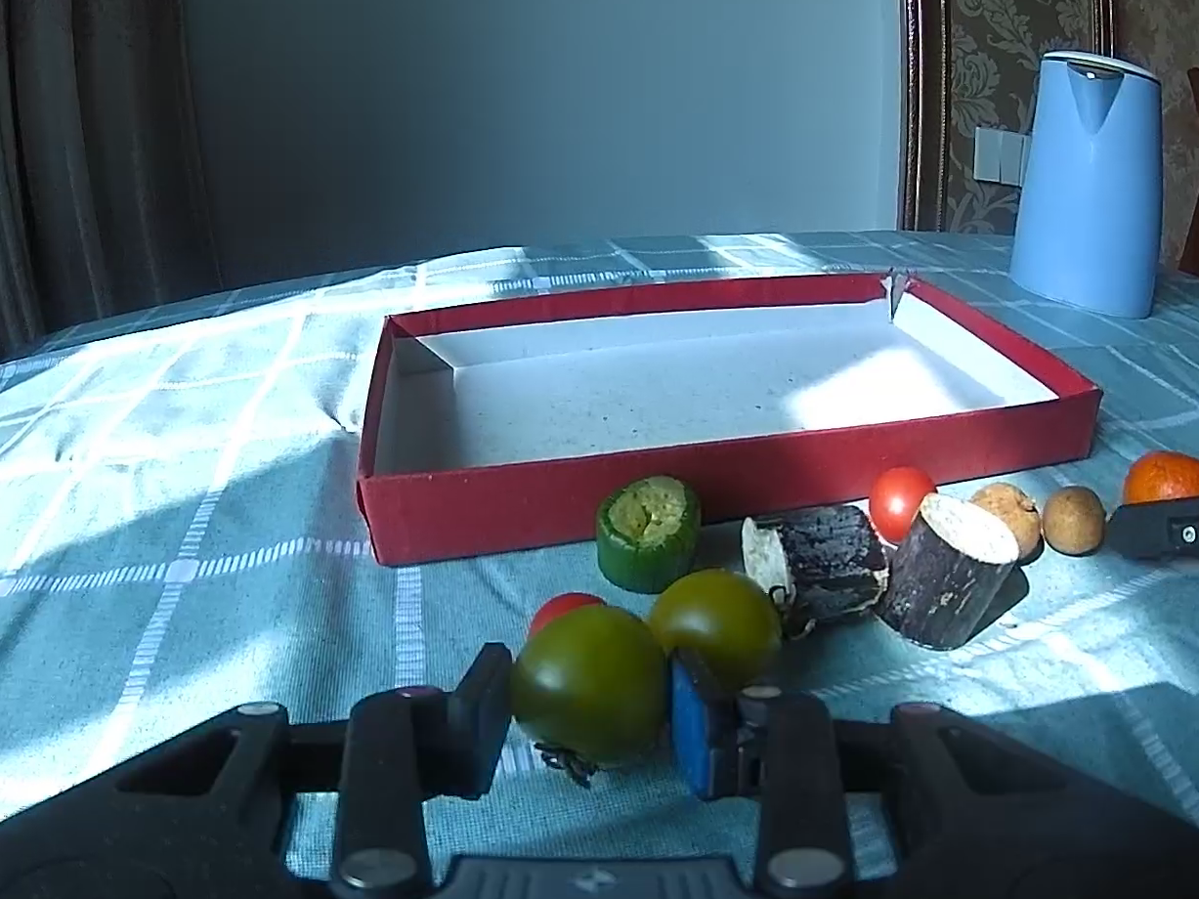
Query: Would a rightward swipe starting at the green cucumber chunk @ (649, 534), as seen by the camera, head toward the blue kettle @ (1089, 187)?
Result: Yes.
Query: Of the green cucumber chunk @ (649, 534) and the green tomato @ (590, 695), is the green cucumber chunk @ (649, 534) the one that isn't nearer the camera?
Result: Yes.
Query: If a depth image from this camera shows near things brighter, would the green cucumber chunk @ (649, 534) appear darker than the green tomato @ (590, 695)?
Result: Yes.
Query: If the image centre were the origin and the x-axis pointed right, would the blue kettle @ (1089, 187)'s x value be negative or positive?
Result: Positive.
Query: If you spun the picture half a turn, which of the green cucumber chunk @ (649, 534) or the green tomato @ (590, 695) would sit higher in the frame?
Result: The green tomato.
